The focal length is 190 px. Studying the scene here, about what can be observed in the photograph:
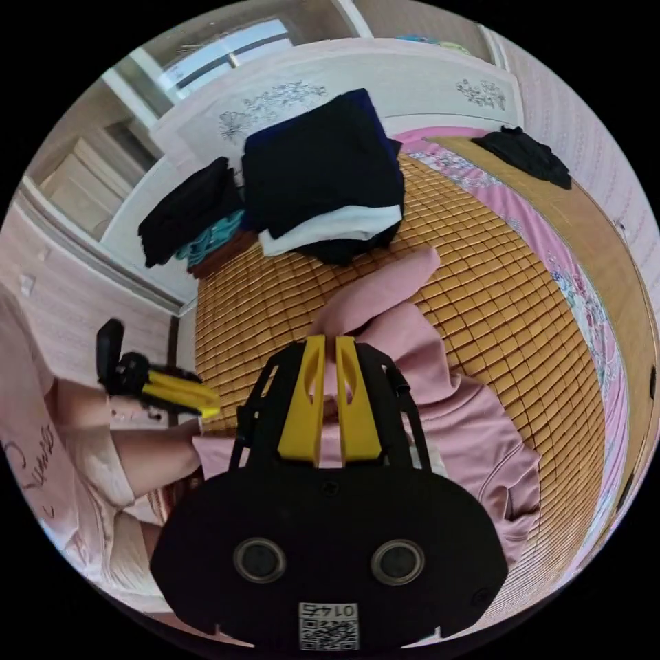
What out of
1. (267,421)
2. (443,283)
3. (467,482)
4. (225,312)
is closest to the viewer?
(267,421)

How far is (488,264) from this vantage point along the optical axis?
272 mm

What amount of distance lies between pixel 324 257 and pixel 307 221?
3.19 inches

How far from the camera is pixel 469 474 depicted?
0.637 feet

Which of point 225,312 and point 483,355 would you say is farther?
point 225,312

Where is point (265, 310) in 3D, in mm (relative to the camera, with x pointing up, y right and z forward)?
(50, -131, 371)

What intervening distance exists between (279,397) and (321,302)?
27.9 cm

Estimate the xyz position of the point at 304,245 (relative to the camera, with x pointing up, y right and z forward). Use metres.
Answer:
(0.173, -0.052, 0.348)

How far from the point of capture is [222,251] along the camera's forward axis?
40.8 centimetres

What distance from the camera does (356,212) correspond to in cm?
25.3

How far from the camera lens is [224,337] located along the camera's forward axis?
384 mm

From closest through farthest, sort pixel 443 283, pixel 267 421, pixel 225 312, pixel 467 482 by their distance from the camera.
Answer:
pixel 267 421, pixel 467 482, pixel 443 283, pixel 225 312

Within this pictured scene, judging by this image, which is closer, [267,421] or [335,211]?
[267,421]

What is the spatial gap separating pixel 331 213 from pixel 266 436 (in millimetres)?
303

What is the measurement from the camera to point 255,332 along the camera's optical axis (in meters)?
0.360

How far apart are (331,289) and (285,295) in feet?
0.304

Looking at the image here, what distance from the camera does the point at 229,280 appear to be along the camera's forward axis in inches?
17.49

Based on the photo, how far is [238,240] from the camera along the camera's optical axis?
408 millimetres

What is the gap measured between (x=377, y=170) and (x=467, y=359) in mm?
302

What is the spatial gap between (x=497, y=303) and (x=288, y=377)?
1.142 feet

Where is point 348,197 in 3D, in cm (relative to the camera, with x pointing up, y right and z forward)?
(19.2, 2.4, 22.8)

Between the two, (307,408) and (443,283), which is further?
(443,283)

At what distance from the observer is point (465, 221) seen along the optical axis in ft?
1.042
